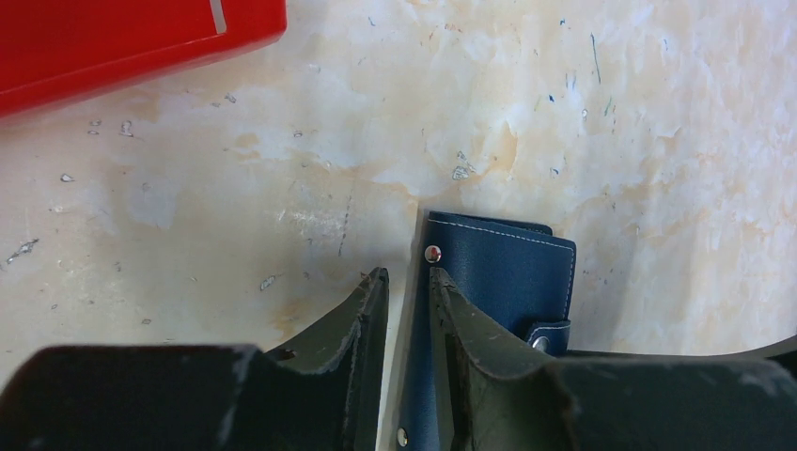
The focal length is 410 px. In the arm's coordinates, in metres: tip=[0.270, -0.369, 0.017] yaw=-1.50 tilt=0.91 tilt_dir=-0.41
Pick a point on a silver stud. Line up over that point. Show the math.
Silver stud: at (432, 254)
Going straight down, the gripper lands at: (393, 274)
Gap right in the image ≈ 0.015 m
Gap up in the image ≈ 0.007 m
Image right, in the arm's axes = (cos(yaw), sin(yaw)) = (cos(-1.50), sin(-1.50)) = (0.071, -0.997)
Image up, in the arm's axes = (-sin(yaw), cos(yaw)) = (0.997, 0.071)
Move = gap right × image right + gap up × image up = 0.015 × (0.071, -0.997) + 0.007 × (0.997, 0.071) = (0.008, -0.014) m
Goal = tip + move = (0.270, -0.369) + (0.008, -0.014) = (0.278, -0.383) m
Distance to move = √(0.008² + (-0.014)²) = 0.016 m
Already lined up (within 0.02 m)? 0.016 < 0.02, so yes
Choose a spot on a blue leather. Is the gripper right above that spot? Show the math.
Blue leather: at (507, 262)
Going straight down, the gripper lands at: (393, 274)
Gap right in the image ≈ 0.047 m
Gap up in the image ≈ 0.002 m
Image right, in the arm's axes = (cos(yaw), sin(yaw)) = (cos(-1.50), sin(-1.50)) = (0.071, -0.997)
Image up, in the arm's axes = (-sin(yaw), cos(yaw)) = (0.997, 0.071)
Move = gap right × image right + gap up × image up = 0.047 × (0.071, -0.997) + 0.002 × (0.997, 0.071) = (0.005, -0.047) m
Goal = tip + move = (0.270, -0.369) + (0.005, -0.047) = (0.275, -0.416) m
Distance to move = √(0.005² + (-0.047)²) = 0.047 m
Lined up (within 0.02 m)? 0.047 ≥ 0.02, so no
